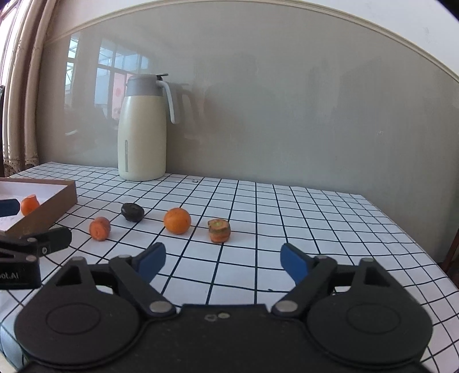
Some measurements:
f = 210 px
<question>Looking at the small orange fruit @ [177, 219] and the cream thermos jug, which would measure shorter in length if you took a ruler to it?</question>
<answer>small orange fruit</answer>
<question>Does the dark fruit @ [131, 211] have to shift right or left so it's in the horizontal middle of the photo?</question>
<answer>right</answer>
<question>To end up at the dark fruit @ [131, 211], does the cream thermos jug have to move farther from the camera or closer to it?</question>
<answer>closer</answer>
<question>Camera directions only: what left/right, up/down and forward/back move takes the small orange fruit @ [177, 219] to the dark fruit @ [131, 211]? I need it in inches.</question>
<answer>left by 3, up by 0, forward by 1</answer>
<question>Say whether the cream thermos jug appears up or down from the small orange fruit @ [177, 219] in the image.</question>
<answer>up</answer>
